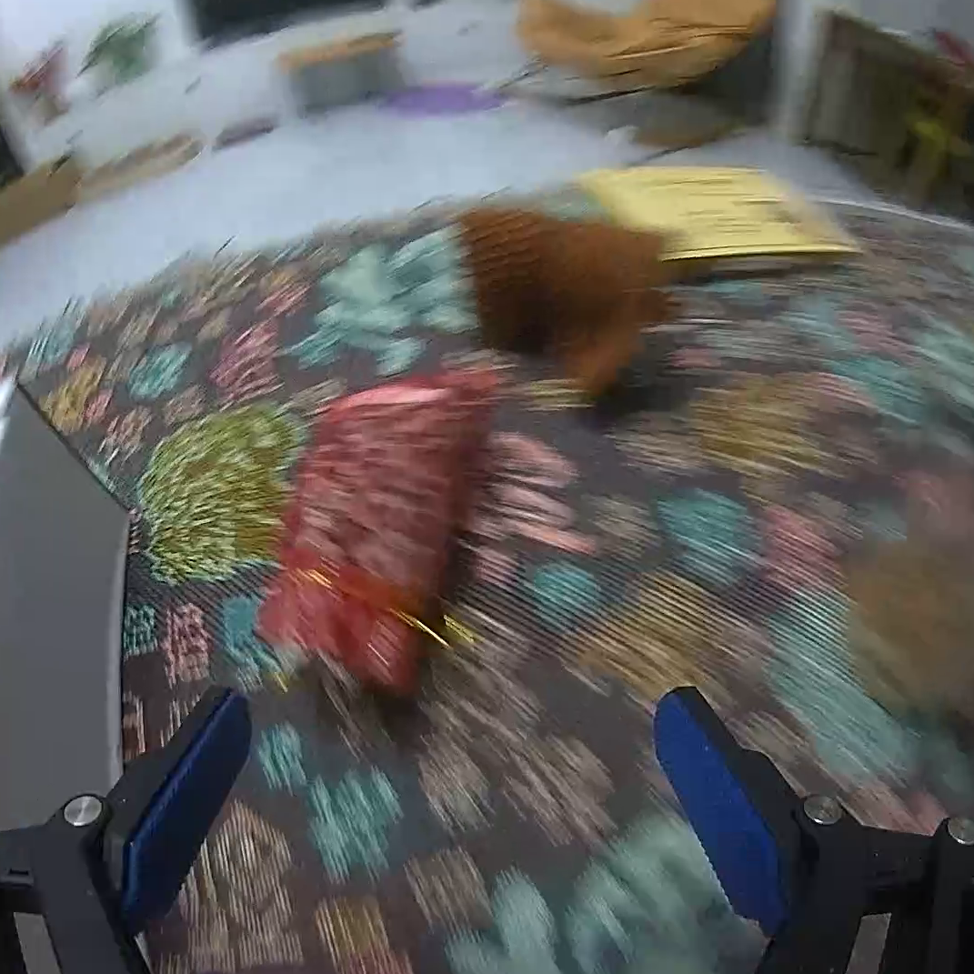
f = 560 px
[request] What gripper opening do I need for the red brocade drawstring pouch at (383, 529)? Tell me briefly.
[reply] To fit around the red brocade drawstring pouch at (383, 529), the fingers should spread 2.6 inches.
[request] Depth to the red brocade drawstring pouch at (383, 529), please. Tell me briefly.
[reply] The camera is separated from the red brocade drawstring pouch at (383, 529) by 7.5 inches.
